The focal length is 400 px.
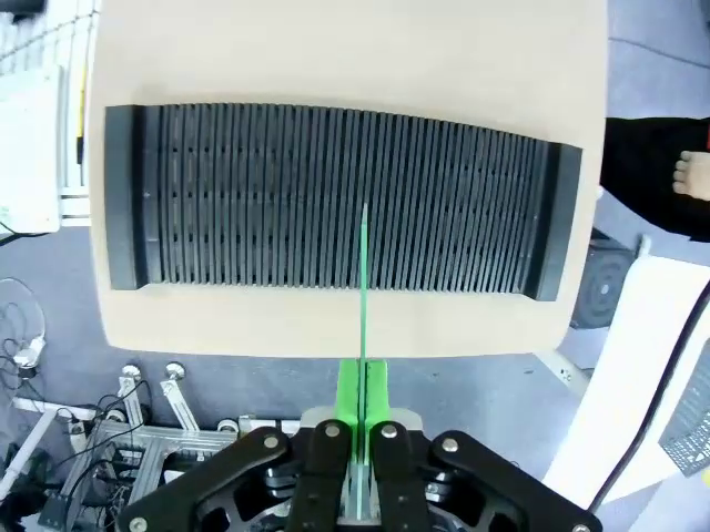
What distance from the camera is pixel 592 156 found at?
0.418 m

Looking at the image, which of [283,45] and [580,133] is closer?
[283,45]

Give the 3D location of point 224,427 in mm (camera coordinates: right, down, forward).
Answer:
(-520, 600, 1449)

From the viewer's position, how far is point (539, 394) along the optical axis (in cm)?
175.9

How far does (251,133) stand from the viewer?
341 mm

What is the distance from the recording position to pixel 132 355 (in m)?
1.356

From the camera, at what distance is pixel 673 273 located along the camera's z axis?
0.515m

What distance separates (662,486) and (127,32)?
14.416 feet

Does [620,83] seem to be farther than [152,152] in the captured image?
Yes

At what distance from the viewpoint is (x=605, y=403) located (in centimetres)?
57.4

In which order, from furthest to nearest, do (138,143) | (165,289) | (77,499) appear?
(77,499) > (165,289) > (138,143)

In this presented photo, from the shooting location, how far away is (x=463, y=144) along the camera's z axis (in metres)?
0.372

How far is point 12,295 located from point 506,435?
2.395 meters

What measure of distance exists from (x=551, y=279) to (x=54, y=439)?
6.942 feet

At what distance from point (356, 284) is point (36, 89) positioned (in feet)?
1.762

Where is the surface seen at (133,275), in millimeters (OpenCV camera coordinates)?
(-213, -2, 342)

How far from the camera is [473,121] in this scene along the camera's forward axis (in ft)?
1.271

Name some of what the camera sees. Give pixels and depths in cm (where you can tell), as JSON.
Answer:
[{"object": "slotted rack", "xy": [345, 200], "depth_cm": 37.5}, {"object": "circuit board", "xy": [363, 278]}]
